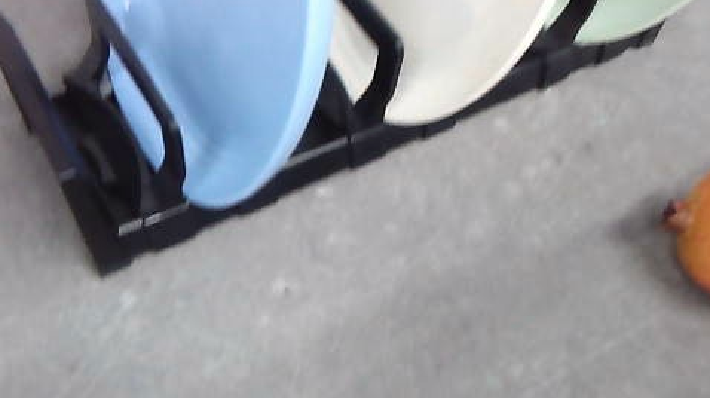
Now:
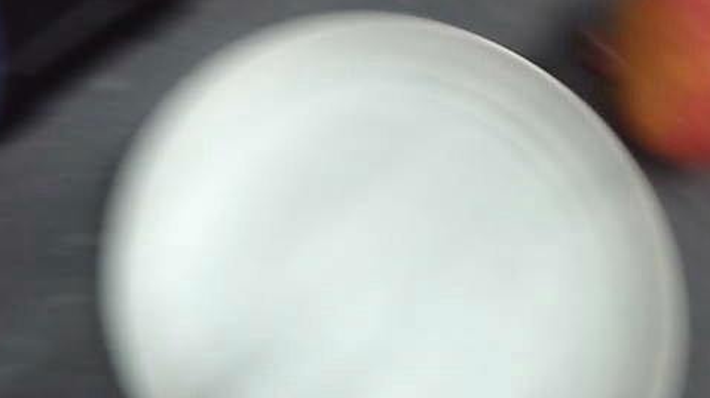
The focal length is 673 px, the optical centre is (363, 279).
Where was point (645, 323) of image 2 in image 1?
out of view
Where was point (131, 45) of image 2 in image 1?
[336, 170]
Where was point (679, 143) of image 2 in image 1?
out of view
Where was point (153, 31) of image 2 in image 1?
[351, 164]
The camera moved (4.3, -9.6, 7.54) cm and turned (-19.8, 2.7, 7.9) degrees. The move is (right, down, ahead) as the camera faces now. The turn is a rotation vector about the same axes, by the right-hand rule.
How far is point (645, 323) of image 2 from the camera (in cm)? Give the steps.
Same point in image 1: out of view, so can't triangulate
Estimated depth ≈ 27.8 cm
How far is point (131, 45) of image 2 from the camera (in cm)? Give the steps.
Same point in image 1: (336, 170)
Lens distortion: small
Corrected for the turn = (336, 170) rotated by (19.8, -2.7, -7.9) degrees = (264, -86)
Disparity in x = 264 - 131 = 133 px
Pixels from centre = 264 - 363 = -99 px
Depth = (focal length * move right - pixels from centre * move ahead) / disparity = (673 * 4.3 - (-99) * 7.54) / 133 = (2893.9 - (-746.46)) / 133 = 3640.36 / 133 = 27.4 cm
